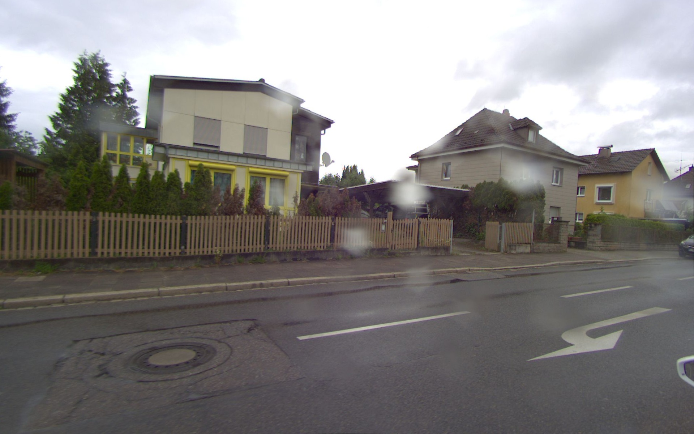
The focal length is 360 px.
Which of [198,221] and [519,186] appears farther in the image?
[519,186]

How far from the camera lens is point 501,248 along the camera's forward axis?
15.1 meters

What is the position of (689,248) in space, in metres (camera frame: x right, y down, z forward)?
(18.10, 1.46, 18.97)

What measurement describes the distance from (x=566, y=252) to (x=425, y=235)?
753 cm

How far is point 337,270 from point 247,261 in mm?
2478

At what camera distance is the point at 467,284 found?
8.10m

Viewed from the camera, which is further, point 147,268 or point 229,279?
point 147,268

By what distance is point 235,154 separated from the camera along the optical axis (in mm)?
16245

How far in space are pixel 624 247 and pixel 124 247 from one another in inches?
911

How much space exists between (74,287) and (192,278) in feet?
6.32

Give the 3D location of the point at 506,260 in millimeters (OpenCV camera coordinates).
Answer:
(5519, 1375, 12511)

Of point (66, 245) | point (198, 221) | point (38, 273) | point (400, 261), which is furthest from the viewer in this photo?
point (400, 261)

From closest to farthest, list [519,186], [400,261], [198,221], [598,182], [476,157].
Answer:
[198,221] → [400,261] → [519,186] → [476,157] → [598,182]

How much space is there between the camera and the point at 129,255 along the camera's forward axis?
8.17 metres

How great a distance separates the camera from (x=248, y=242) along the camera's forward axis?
968 centimetres

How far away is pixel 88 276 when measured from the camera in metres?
7.07

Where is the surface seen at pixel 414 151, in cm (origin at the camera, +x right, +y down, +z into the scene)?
(554, -558, 3027)

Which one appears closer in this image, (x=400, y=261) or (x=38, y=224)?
(x=38, y=224)

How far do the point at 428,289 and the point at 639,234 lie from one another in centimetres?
1922

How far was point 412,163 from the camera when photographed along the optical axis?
3671cm

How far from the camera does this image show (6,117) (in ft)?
112

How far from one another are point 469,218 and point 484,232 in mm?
2451

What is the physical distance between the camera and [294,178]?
17.9 metres
